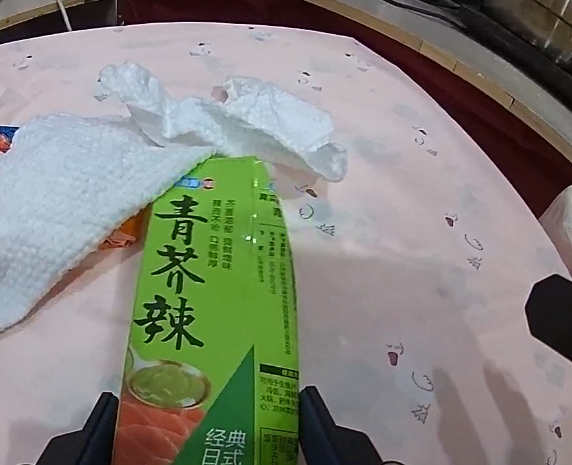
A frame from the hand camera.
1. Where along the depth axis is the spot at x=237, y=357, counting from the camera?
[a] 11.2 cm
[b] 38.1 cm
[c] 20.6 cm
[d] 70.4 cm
[a] 11.2 cm
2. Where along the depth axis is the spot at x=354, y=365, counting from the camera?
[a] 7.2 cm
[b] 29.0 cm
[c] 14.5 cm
[c] 14.5 cm
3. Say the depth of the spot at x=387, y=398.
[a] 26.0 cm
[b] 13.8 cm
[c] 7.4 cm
[b] 13.8 cm
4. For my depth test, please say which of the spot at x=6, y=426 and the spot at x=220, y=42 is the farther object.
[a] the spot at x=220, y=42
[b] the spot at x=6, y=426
[a] the spot at x=220, y=42
